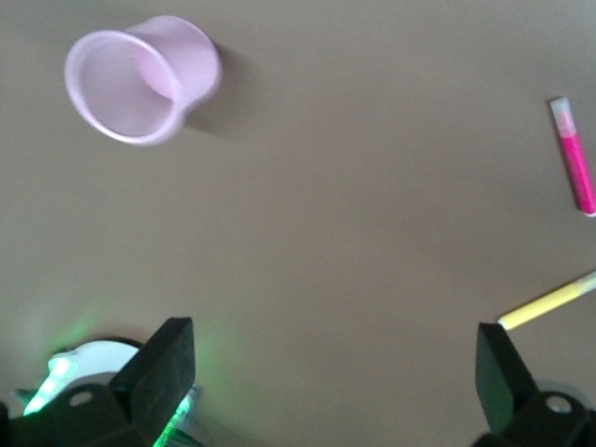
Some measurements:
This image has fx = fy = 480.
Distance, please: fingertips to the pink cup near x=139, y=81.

The gap is 385mm.

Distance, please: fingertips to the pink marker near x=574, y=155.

The gap is 370mm.

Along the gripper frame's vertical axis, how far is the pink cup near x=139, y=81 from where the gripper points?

The gripper's vertical error to the pink cup near x=139, y=81, expressed in its own frame, is 121mm up.

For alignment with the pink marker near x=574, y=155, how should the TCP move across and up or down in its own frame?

Move the gripper 210mm to the right and 50mm up.

